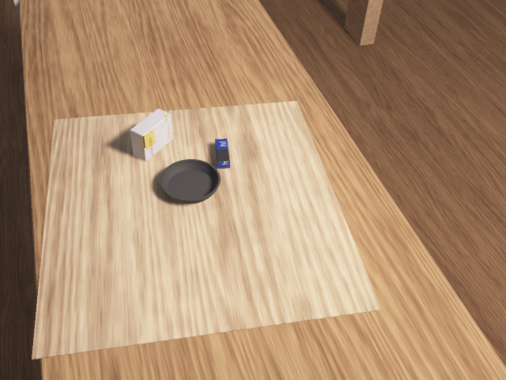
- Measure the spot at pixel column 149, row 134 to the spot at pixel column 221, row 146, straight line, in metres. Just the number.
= 0.11
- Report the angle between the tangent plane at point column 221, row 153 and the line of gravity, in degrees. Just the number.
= 89
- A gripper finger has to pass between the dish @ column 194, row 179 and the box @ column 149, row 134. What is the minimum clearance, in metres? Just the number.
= 0.05
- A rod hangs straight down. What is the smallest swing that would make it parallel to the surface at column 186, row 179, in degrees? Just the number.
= 90
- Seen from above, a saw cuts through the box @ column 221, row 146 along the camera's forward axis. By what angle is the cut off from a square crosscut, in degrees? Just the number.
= 83
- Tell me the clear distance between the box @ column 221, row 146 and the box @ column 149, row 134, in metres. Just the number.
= 0.07
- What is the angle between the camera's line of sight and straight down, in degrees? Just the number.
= 45
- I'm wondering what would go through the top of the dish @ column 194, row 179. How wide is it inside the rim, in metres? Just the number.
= 0.08
